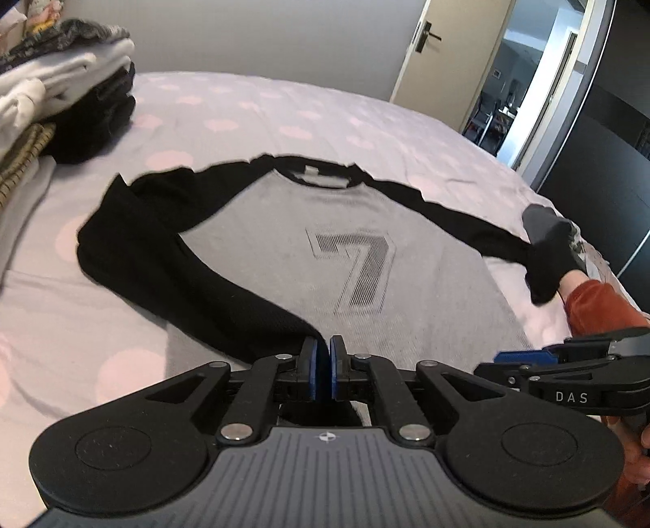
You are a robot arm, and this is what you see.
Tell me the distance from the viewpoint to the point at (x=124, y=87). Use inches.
14.7 inches

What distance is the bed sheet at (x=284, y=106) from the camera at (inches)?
28.0 inches

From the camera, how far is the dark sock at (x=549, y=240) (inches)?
20.9 inches

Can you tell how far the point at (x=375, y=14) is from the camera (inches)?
57.9 inches

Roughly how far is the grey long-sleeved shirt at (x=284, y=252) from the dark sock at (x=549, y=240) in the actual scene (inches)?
22.8 inches

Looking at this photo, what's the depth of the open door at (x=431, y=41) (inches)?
63.6 inches

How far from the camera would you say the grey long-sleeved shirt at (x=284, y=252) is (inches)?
11.7 inches

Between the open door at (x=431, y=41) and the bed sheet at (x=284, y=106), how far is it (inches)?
68.3 inches

